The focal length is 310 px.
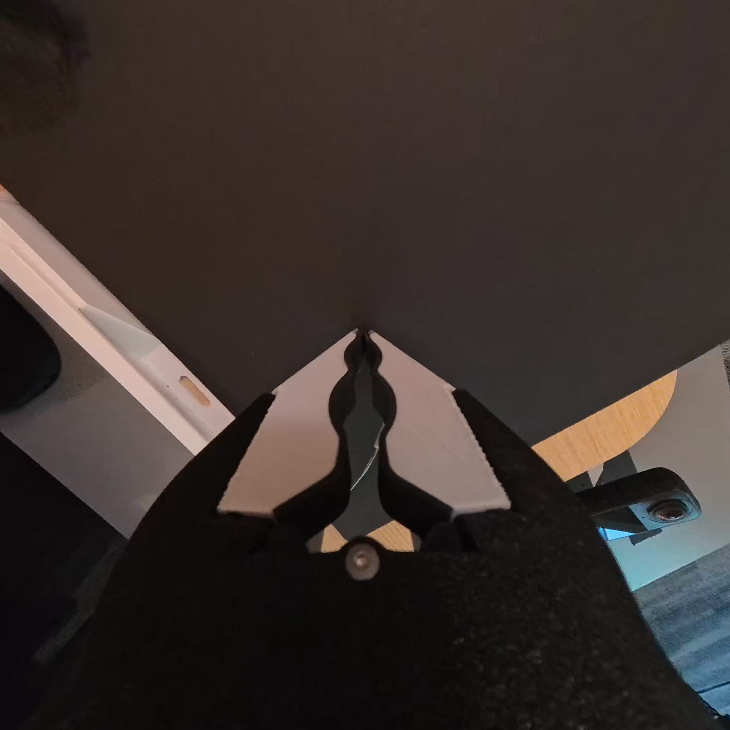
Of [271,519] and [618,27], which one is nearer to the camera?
[271,519]

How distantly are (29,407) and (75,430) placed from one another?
0.049m

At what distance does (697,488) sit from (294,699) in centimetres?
65.2

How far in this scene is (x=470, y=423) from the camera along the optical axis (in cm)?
8.5

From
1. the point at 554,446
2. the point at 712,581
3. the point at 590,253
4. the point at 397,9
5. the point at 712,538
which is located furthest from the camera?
the point at 712,581

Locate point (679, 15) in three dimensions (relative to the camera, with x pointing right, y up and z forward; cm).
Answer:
(11.8, 13.1, 11.4)

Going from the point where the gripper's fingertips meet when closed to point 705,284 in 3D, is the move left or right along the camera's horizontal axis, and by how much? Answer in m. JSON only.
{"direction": "right", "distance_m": 0.166}

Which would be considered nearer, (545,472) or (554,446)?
(545,472)

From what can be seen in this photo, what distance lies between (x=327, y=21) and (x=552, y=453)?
0.226 meters

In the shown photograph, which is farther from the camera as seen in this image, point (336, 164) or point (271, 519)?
point (336, 164)

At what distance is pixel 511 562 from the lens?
55 mm

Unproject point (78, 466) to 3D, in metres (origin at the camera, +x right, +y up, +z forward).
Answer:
(-0.334, -0.119, 0.357)

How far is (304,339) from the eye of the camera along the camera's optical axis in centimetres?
15.3

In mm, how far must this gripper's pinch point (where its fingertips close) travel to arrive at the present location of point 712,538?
690

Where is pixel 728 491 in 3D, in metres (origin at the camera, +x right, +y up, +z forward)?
(0.534, -0.185, 0.450)

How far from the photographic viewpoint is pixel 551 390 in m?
0.165

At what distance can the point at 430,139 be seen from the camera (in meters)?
0.124

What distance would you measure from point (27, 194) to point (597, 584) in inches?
8.77

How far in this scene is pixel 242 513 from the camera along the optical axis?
63mm

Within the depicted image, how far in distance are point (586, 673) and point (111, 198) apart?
196 mm

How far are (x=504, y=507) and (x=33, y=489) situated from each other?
504 mm

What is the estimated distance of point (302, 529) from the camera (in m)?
0.068

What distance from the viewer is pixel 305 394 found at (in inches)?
3.75

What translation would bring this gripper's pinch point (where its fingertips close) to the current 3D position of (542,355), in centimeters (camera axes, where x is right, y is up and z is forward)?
(9.2, -0.9, 0.6)

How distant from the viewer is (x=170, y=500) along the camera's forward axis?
0.065 m

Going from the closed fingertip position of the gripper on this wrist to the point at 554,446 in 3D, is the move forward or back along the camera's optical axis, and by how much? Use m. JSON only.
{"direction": "forward", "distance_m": 0.026}

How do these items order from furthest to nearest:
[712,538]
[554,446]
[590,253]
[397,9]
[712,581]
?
[712,581]
[712,538]
[554,446]
[590,253]
[397,9]
